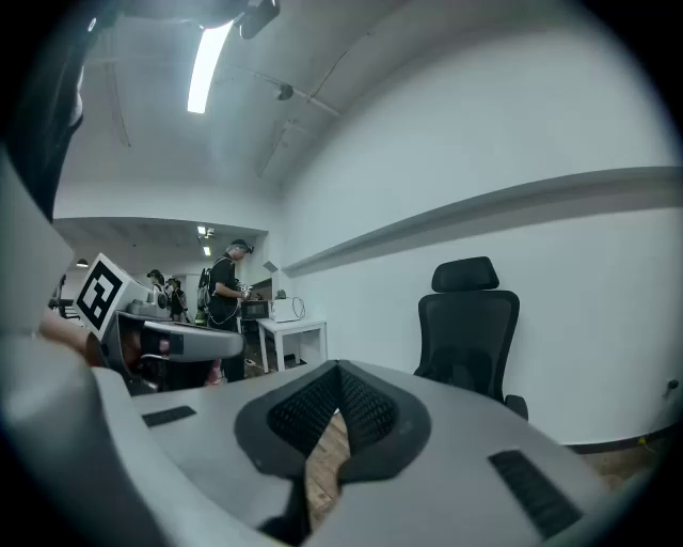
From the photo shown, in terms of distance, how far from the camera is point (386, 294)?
111.5 cm

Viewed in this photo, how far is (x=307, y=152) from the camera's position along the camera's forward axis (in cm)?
186.0

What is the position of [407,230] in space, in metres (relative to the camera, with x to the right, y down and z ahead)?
(0.433, -0.307, 1.022)

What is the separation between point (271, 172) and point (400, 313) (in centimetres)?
268.3

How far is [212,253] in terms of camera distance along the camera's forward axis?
4250 mm

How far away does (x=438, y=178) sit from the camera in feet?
2.367

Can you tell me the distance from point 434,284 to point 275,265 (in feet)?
6.586

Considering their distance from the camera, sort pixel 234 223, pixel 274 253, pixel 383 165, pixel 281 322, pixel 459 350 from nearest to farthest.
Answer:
pixel 459 350 < pixel 383 165 < pixel 281 322 < pixel 234 223 < pixel 274 253

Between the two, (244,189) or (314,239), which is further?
(244,189)

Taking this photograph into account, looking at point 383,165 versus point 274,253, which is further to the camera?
point 274,253

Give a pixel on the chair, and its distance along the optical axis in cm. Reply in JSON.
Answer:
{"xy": [469, 332], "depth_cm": 62.8}

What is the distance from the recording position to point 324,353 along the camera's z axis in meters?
1.584

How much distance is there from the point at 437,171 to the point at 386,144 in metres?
0.486

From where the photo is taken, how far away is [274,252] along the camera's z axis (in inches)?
86.66

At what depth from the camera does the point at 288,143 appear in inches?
67.31

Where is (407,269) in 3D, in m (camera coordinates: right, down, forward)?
(0.421, -0.040, 1.013)

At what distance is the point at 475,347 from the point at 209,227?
9.139ft

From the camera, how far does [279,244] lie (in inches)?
89.05
